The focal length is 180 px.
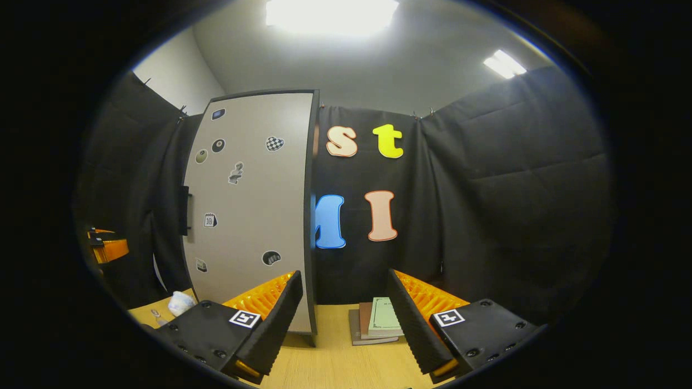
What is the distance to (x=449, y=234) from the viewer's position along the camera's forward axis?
0.715 meters

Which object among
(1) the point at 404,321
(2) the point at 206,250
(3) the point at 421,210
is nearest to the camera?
(1) the point at 404,321

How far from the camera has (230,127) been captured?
30.4cm

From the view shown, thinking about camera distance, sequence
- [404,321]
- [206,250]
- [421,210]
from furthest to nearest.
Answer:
[421,210] > [206,250] > [404,321]

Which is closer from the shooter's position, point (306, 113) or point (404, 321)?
point (404, 321)

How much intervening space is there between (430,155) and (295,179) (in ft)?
2.630

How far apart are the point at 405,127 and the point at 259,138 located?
801 millimetres

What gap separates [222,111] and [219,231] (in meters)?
0.321

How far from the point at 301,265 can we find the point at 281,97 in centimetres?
39.3

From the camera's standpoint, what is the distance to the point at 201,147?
296 mm

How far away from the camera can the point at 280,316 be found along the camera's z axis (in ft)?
0.251

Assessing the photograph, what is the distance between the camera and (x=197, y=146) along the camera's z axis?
0.972 feet

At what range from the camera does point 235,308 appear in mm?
62

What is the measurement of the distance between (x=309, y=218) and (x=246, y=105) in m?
0.329

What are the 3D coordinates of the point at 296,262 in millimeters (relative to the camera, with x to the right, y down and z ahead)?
(-86, 134, 280)

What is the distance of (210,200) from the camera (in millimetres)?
280

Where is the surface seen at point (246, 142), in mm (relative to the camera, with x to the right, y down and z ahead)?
(-197, -120, 299)

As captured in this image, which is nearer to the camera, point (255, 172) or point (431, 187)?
point (255, 172)

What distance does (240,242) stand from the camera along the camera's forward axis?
0.899 ft

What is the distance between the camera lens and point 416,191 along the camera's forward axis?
0.797 m

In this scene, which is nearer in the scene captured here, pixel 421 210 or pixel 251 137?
pixel 251 137

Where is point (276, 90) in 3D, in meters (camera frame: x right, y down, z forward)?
(-0.162, -0.277, 0.323)

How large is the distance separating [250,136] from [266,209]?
17.3 centimetres
